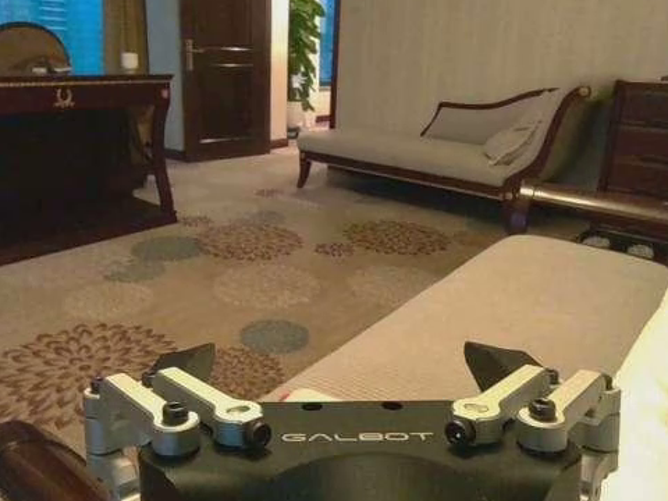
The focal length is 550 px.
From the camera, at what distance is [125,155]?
2.939 metres

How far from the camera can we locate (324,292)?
222.4 centimetres

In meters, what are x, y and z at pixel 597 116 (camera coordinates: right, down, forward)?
(1.406, -0.718, 2.953)

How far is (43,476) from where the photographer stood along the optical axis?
0.479 m

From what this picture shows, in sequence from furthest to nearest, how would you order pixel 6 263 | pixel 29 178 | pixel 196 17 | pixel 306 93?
pixel 306 93 > pixel 196 17 > pixel 29 178 > pixel 6 263

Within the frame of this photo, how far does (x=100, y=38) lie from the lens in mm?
4003

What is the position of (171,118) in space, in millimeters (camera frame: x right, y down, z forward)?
(-1261, -1024, 4201)

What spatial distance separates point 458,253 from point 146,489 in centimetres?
266.4

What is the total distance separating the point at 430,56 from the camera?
3.705 metres

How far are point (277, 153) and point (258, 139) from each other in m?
0.237

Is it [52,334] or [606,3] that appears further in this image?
[606,3]

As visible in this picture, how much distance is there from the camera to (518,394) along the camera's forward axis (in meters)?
0.150

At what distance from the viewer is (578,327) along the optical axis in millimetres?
1108

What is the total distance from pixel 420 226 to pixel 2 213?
2137 millimetres

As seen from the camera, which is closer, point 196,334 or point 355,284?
point 196,334

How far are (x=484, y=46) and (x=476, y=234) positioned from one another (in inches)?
52.23

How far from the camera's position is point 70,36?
3.847 meters

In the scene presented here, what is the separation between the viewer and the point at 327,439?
0.130 m

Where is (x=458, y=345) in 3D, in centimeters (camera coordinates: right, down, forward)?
(22.7, 17.4, 102.1)

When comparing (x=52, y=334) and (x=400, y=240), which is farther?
(x=400, y=240)

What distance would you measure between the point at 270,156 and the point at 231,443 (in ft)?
15.251

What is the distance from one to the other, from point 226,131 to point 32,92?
2.367 meters

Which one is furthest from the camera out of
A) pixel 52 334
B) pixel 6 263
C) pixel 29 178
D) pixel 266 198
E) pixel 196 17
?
pixel 196 17
